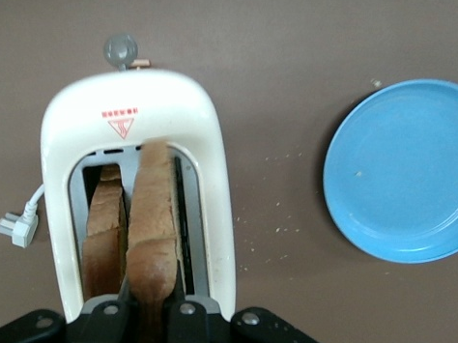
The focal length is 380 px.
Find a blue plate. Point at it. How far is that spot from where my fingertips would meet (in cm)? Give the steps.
Where the fingertips would meet: pixel (155, 280), depth ≈ 16.4 cm
Blue plate: pixel (404, 167), depth ≈ 41.0 cm
Forward = object depth − fingertip depth = 41.0 − 16.4 = 24.6 cm
Right of the fingertips ≈ 25.9 cm
Down from the fingertips ≈ -3.0 cm
Total distance = √(forward² + right² + down²) = √(24.6² + 25.9² + (-3.0)²) = 35.8 cm
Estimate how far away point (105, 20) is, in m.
0.396
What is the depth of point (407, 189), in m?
0.413
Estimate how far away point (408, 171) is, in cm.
41.1
